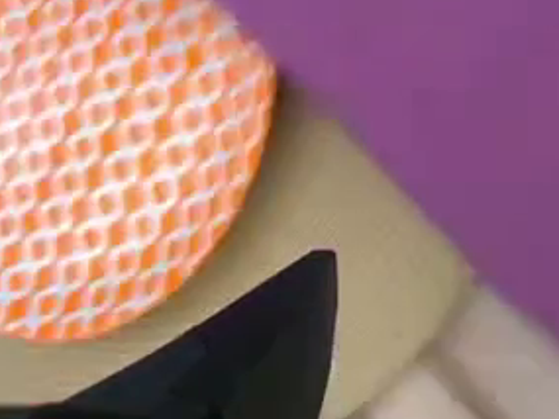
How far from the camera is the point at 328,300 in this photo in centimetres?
9.7

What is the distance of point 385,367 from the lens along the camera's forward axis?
9.36 inches

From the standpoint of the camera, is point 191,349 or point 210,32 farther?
point 210,32

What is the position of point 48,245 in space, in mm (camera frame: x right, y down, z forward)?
(-98, 15, 303)

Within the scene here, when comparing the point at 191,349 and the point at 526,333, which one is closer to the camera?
the point at 191,349

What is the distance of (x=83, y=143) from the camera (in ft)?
0.982

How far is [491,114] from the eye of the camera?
8.69 inches

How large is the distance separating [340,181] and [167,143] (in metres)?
0.076

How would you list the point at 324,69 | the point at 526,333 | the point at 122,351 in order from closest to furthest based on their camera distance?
the point at 526,333 → the point at 324,69 → the point at 122,351

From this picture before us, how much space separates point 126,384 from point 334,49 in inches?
7.97

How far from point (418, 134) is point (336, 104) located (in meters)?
0.035

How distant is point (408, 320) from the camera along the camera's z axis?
0.767 feet

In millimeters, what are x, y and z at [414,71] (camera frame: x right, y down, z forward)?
(51, -52, 234)

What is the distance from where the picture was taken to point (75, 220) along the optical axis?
0.298 meters

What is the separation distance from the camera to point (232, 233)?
0.877 feet

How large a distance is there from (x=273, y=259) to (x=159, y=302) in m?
0.047

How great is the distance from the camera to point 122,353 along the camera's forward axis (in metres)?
0.291

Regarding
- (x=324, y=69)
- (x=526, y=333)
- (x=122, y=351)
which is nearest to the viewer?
(x=526, y=333)

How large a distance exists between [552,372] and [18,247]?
0.763 ft

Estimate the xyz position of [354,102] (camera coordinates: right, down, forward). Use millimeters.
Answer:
(29, -41, 244)

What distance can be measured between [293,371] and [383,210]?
0.164 meters

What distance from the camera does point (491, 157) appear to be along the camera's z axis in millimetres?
220

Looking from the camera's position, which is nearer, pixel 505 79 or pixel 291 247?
pixel 505 79
